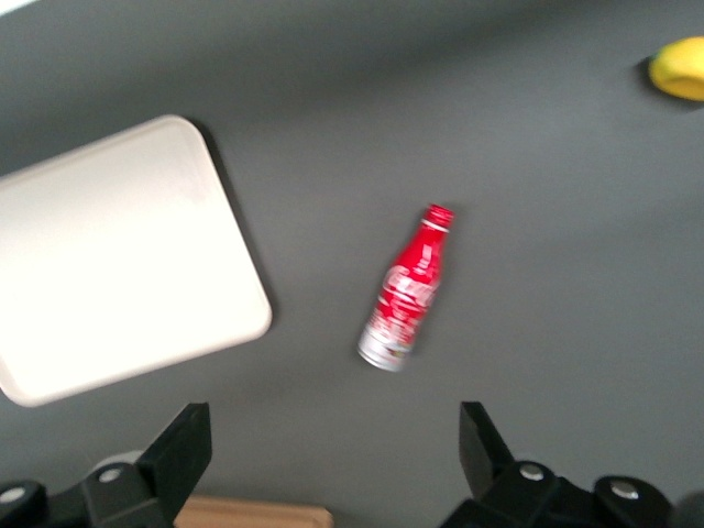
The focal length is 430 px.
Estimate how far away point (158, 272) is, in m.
0.51
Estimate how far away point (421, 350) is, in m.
0.52
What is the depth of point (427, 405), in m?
0.53
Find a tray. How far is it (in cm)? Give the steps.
Location: (111, 259)
Endpoints: (74, 151), (142, 372)
Size in the image = sqrt((142 - 74)^2 + (372 - 151)^2) = 231 px
True size: about 27.8 cm
Depth = focal length * true size / size in the image = 430 * 27.8 / 231 = 51.7 cm
